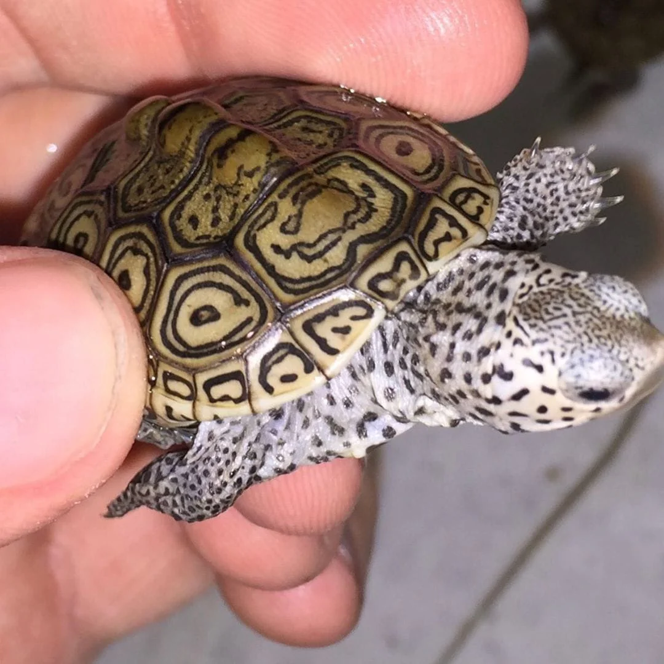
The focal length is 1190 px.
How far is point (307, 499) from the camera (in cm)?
10.0
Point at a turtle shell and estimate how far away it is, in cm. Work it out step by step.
Pixel: (263, 233)
Edges: (27, 240), (492, 184)
Size in the image = √((492 − 27)² + (240 − 184)²) = 468 px
Real size ≈ 3.0 cm
Depth = focal length × real size / size in the image = 1190 × 3.0 / 468 = 7.6 cm
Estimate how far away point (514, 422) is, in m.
0.08
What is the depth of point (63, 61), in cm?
9.6
